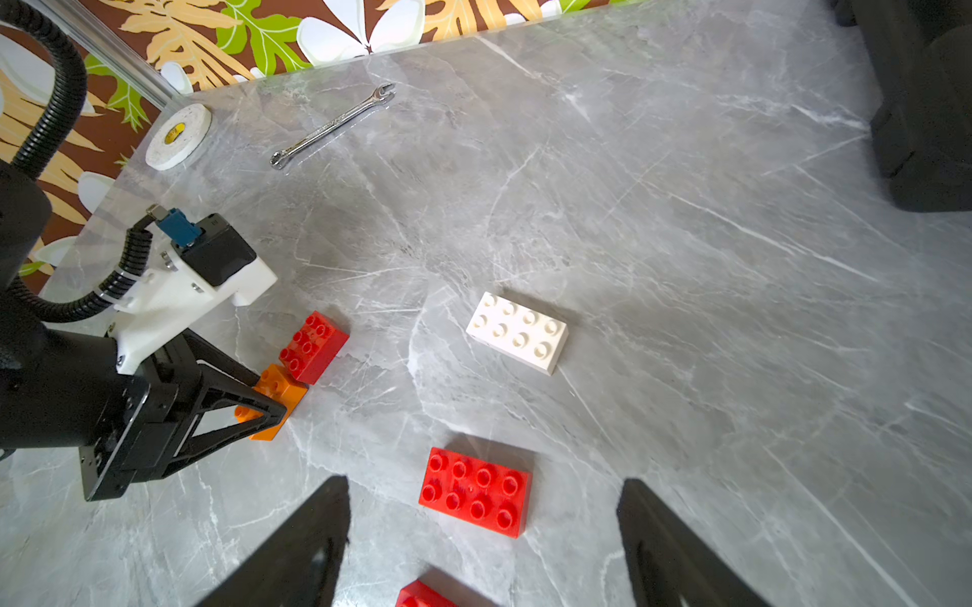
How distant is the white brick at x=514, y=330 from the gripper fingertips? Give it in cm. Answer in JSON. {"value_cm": 14.3}
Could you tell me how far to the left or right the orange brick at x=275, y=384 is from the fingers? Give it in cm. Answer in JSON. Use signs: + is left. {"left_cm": 17.4}
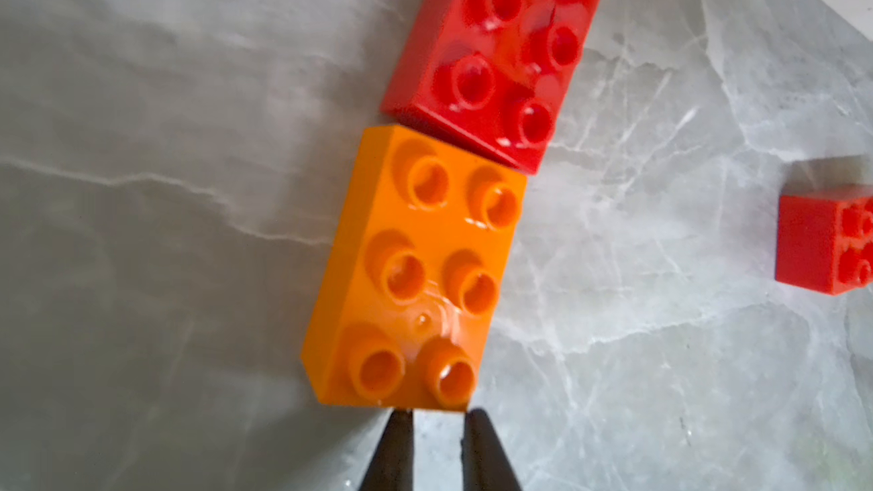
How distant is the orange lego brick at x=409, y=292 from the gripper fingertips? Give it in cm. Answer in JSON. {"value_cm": 3.5}
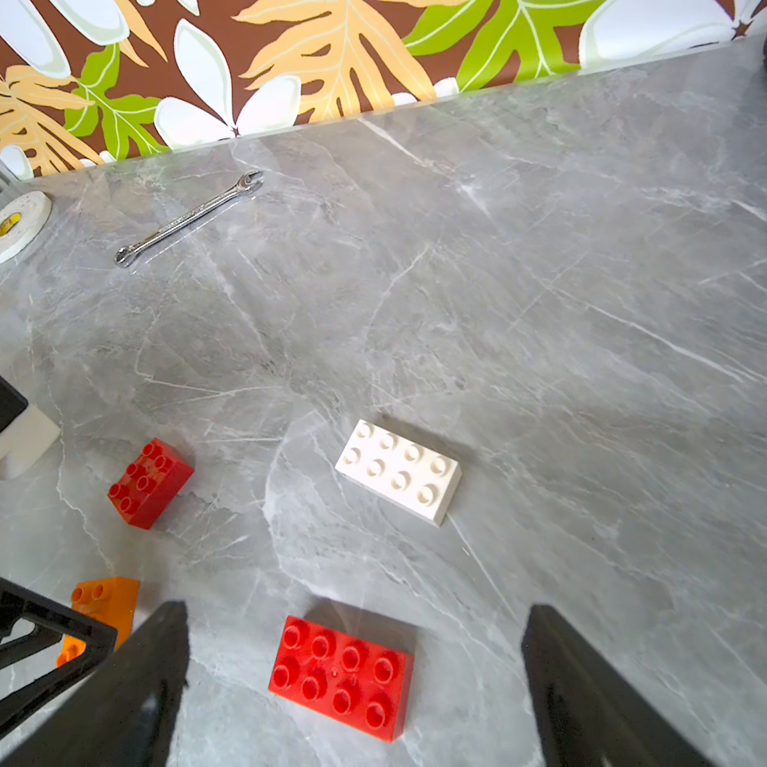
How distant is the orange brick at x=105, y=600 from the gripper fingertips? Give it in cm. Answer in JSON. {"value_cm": 23.7}
